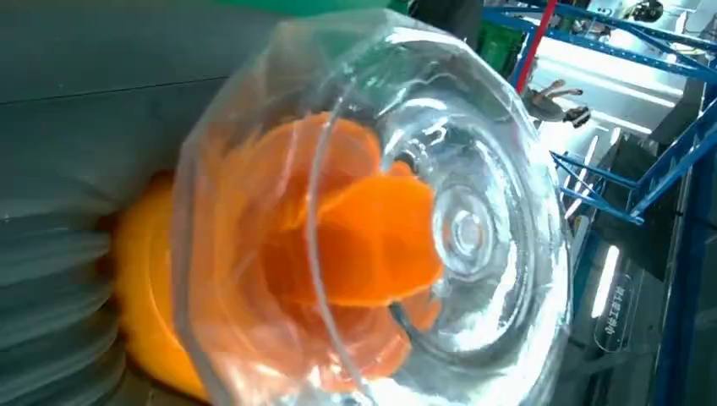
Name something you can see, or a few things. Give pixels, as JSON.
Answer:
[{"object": "clear cap", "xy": [380, 220]}]

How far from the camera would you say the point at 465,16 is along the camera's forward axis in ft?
2.32
